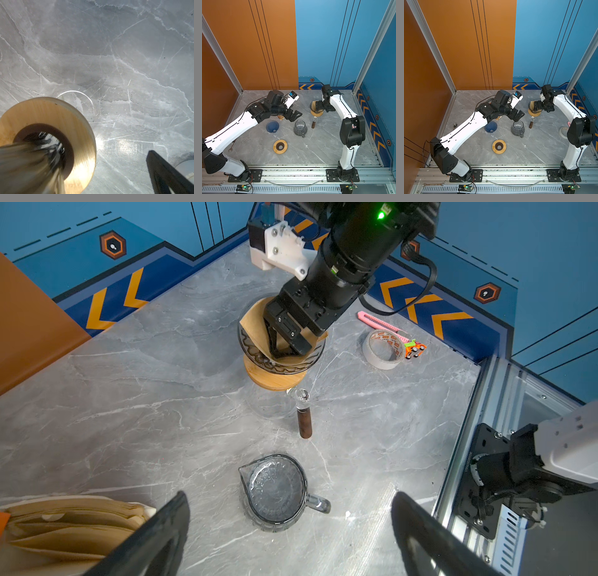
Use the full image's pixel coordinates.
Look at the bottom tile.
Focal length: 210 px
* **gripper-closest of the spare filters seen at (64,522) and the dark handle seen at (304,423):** The dark handle.
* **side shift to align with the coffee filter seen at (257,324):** 1.6 inches left.
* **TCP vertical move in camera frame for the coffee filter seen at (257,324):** Up.
